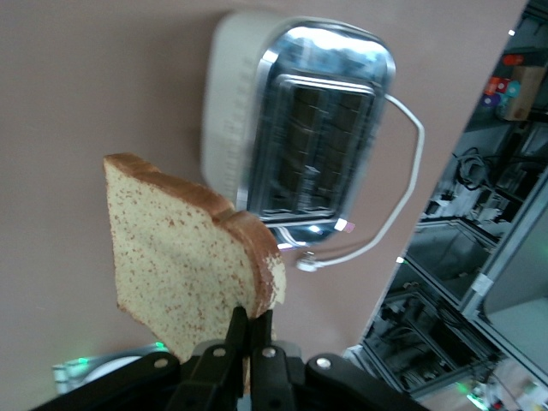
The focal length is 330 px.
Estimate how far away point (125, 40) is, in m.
0.381
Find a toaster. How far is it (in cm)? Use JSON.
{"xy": [297, 85], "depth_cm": 30.4}
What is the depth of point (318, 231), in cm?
41.8
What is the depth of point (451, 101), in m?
0.647
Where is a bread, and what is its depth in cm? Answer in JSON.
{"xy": [194, 259], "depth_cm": 16.5}
